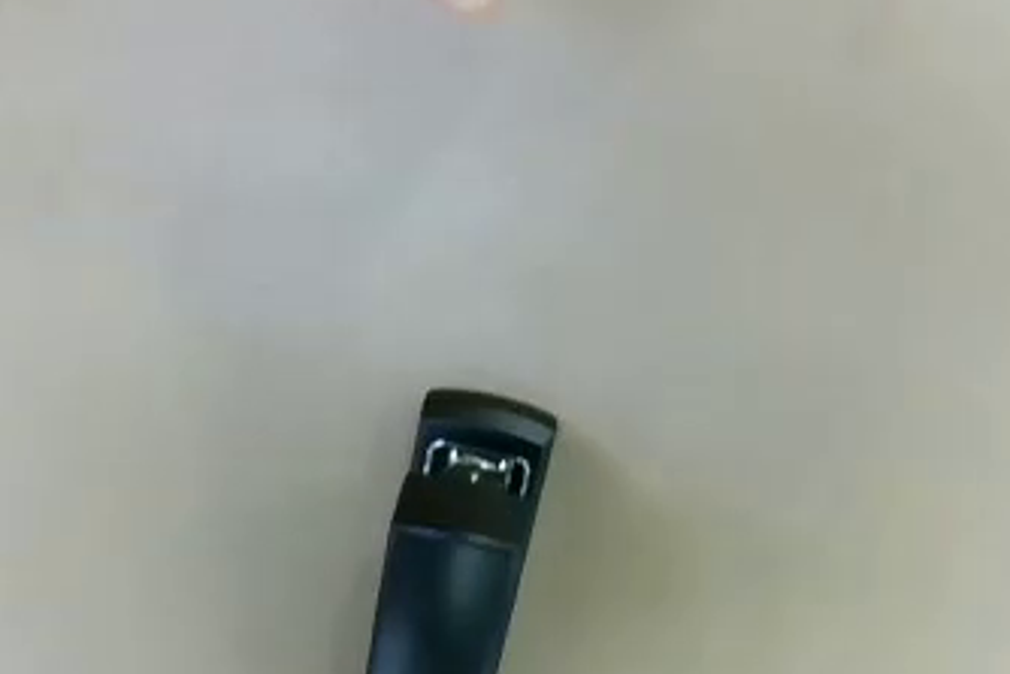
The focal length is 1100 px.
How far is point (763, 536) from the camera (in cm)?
27.0
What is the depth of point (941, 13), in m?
0.219
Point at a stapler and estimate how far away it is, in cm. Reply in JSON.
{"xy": [446, 624], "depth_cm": 22.6}
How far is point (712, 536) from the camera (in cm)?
27.2
